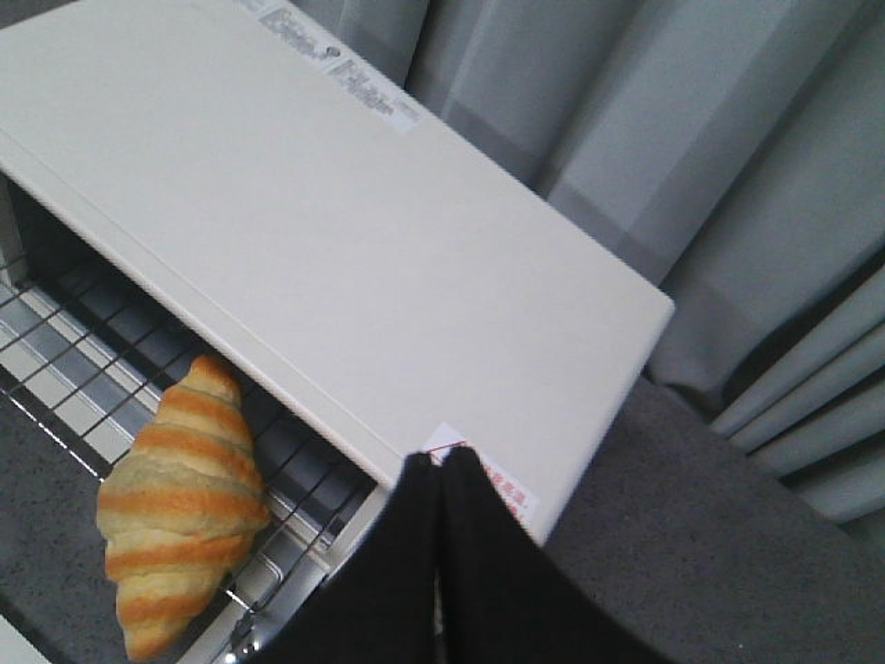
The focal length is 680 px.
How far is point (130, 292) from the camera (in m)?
0.469
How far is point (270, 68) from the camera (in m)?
0.381
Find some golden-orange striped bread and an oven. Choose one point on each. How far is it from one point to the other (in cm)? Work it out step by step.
Golden-orange striped bread: pixel (183, 512), depth ≈ 31.8 cm
Oven: pixel (223, 187), depth ≈ 32.6 cm
Gap across the image ≈ 15.4 cm
Depth gap = 32.6 − 31.8 = 0.8 cm
Total distance = √(gap across the image² + depth gap²) = √(15.4² + 0.8²) = 15.4 cm
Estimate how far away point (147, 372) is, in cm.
43.5
